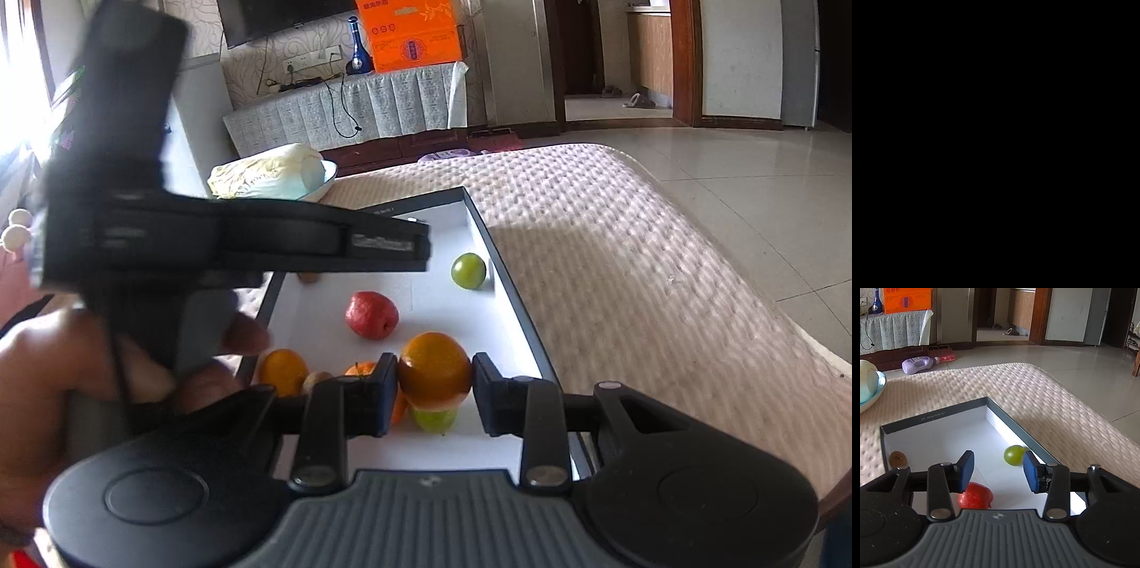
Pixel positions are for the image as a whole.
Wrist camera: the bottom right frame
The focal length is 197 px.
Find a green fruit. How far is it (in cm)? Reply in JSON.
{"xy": [1014, 455], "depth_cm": 23.8}
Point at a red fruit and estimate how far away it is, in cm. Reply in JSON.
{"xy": [976, 495], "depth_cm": 17.6}
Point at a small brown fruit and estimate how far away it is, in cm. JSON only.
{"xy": [898, 459], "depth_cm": 21.6}
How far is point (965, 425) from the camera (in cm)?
30.4
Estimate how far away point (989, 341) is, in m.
2.50
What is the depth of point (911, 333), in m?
1.43
